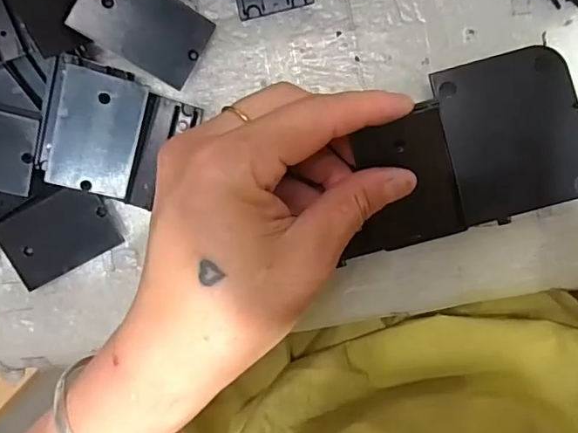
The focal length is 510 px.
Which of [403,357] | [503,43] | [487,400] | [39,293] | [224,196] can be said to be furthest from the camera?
[403,357]

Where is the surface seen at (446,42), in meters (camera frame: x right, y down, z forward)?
(0.076, -0.083, 0.237)

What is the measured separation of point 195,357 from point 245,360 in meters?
0.02

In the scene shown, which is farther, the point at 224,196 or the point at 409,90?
the point at 409,90

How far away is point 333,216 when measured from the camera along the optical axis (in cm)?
18.3

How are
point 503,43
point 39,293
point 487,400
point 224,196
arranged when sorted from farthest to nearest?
point 39,293 > point 503,43 > point 487,400 > point 224,196

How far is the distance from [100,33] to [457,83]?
0.16 m

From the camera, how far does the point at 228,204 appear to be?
0.518 ft

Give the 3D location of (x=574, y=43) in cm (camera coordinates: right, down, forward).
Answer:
(13.6, -8.2, 23.4)

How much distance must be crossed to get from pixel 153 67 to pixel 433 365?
221mm

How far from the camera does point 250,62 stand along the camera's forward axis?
24.5 centimetres

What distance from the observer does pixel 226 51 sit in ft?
0.80

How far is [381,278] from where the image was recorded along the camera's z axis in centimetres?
25.2

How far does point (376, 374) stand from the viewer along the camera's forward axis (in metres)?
0.30

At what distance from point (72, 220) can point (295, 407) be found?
0.15 metres

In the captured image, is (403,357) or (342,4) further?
(403,357)

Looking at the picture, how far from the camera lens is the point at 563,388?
0.24 m

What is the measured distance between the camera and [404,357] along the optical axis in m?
0.30

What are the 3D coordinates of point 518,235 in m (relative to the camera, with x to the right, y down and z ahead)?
(0.114, 0.009, 0.245)

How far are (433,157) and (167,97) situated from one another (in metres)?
0.13

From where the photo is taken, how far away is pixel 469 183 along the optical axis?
0.23m

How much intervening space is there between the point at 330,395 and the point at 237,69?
0.18 meters
